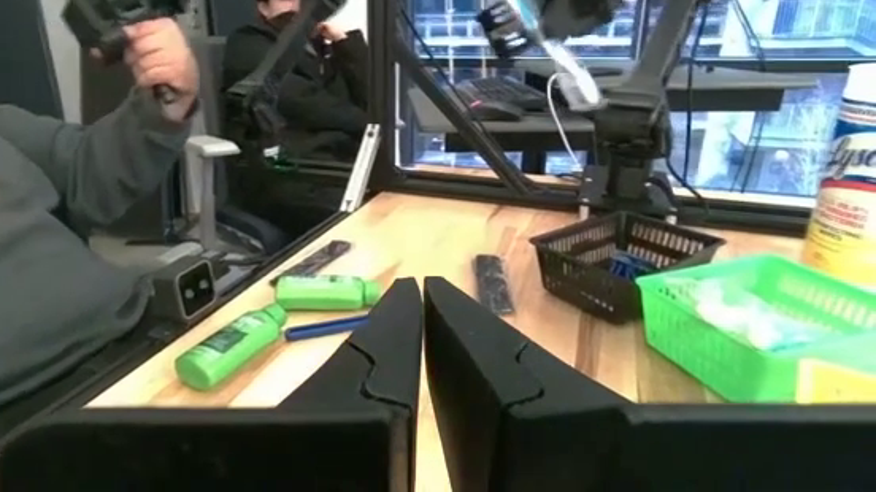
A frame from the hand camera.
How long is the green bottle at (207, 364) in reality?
0.096 meters.

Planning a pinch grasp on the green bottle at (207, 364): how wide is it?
0.032 meters.

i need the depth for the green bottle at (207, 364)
0.367 meters.

